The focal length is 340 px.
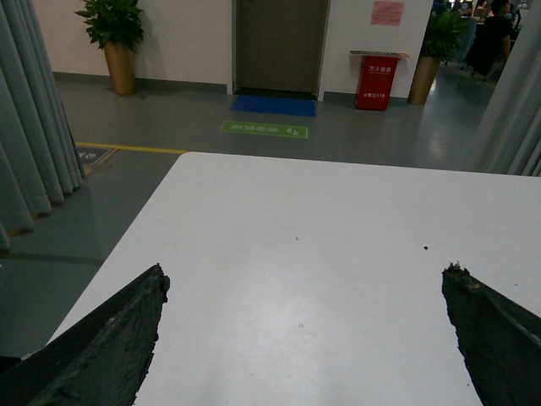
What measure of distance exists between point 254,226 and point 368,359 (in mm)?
257

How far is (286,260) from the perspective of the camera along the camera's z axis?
17.64 inches

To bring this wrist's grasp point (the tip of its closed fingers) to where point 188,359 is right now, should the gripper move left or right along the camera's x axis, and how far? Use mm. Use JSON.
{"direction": "left", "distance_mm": 84}

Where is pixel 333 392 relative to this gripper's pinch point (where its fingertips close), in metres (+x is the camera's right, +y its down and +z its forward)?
(0.046, 0.138, 0.189)

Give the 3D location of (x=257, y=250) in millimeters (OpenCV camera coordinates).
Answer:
(-18, 59, 464)

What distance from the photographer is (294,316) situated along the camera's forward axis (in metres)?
0.36

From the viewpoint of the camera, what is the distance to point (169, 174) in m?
0.65

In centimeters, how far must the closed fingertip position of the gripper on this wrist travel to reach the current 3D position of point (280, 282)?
31.7

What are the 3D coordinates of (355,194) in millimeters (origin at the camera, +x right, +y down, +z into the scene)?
(156, -24, 618)

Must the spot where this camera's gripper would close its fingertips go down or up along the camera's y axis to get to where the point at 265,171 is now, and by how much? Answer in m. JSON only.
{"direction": "up", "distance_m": 0.096}

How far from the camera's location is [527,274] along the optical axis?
45.2 cm

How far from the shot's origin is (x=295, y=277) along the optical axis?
0.42 metres

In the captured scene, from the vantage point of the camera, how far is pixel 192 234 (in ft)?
1.61

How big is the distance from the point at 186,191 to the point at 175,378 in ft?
1.18

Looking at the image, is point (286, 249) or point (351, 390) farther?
point (286, 249)

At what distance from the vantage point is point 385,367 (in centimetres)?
31.3

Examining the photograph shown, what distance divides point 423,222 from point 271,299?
12.23 inches

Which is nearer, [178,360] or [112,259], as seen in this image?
[178,360]

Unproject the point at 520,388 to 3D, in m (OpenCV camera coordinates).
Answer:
(0.054, 0.039, 0.073)

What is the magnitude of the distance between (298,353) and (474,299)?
0.27 metres

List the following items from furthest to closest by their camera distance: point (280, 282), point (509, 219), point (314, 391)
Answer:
point (509, 219)
point (280, 282)
point (314, 391)

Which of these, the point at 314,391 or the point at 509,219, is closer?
the point at 314,391

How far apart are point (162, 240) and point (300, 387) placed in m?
0.28

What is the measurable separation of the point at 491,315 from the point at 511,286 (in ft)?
1.44

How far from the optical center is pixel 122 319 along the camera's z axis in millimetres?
75

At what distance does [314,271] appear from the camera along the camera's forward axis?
43.1 cm

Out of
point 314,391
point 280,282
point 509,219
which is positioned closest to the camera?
point 314,391
